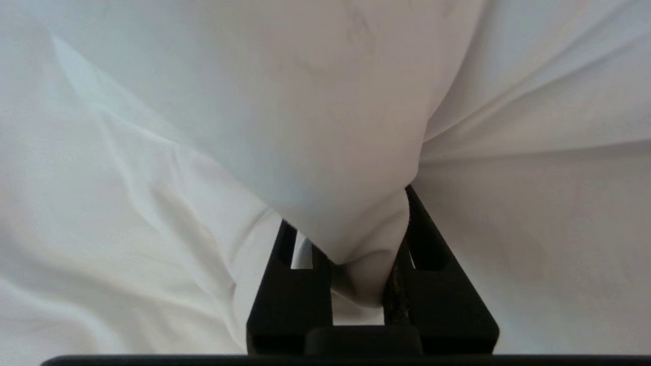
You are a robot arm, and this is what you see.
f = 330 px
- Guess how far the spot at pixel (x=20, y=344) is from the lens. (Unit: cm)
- Maybe 16.8 cm.
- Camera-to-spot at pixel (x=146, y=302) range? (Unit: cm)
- It's 18.4 cm away.
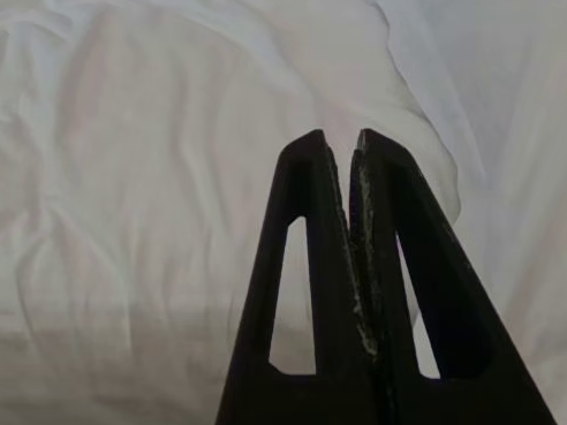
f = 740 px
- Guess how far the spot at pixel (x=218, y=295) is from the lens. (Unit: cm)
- Maybe 45.9 cm.
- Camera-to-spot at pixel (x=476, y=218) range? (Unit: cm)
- It's 44.0 cm away.
